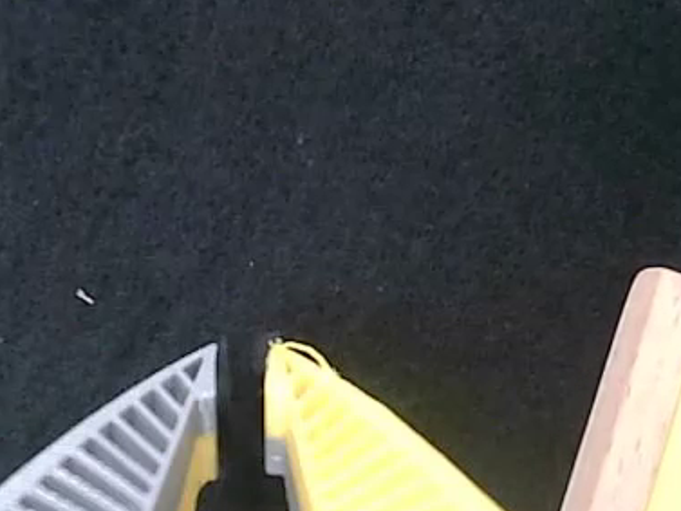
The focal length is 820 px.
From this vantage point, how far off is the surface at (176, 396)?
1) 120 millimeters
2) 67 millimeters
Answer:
1) 120 millimeters
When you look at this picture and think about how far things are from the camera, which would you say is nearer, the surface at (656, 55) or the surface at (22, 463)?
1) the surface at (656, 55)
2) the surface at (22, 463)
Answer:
2) the surface at (22, 463)
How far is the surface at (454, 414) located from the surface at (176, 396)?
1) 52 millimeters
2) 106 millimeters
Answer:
1) 52 millimeters
